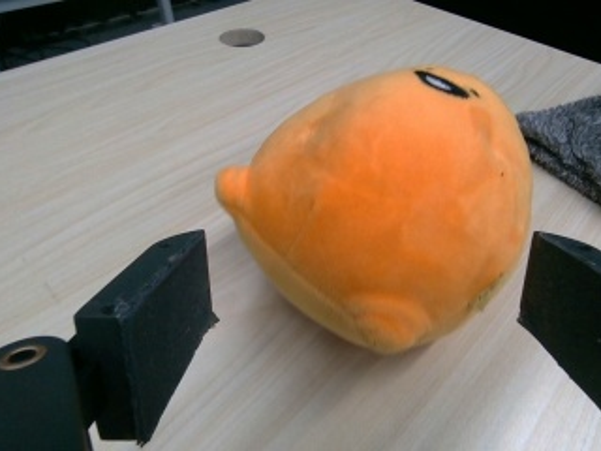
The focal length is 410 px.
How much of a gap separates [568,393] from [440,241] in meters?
0.12

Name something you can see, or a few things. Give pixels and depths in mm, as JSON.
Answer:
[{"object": "plush", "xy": [393, 198], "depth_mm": 126}]

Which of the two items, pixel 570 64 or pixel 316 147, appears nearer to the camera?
pixel 316 147

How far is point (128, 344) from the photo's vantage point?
6.6cm

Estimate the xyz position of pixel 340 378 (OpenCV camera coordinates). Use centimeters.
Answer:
(2.0, 7.3, 19.2)

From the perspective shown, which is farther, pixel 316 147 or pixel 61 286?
pixel 61 286

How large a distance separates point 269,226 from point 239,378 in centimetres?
9.1

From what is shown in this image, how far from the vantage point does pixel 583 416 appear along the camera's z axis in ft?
0.58

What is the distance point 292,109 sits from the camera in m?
0.35

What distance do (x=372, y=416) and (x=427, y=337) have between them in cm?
5.9

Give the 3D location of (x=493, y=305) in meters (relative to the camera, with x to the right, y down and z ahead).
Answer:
(0.107, 0.044, 0.218)

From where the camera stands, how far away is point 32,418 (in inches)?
2.01

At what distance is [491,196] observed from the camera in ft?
0.42

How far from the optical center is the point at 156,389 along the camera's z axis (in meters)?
0.07

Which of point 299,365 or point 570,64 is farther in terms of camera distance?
point 570,64

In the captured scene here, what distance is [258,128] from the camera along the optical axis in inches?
13.17

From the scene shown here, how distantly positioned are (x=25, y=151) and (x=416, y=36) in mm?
400

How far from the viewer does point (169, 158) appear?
30.8 centimetres
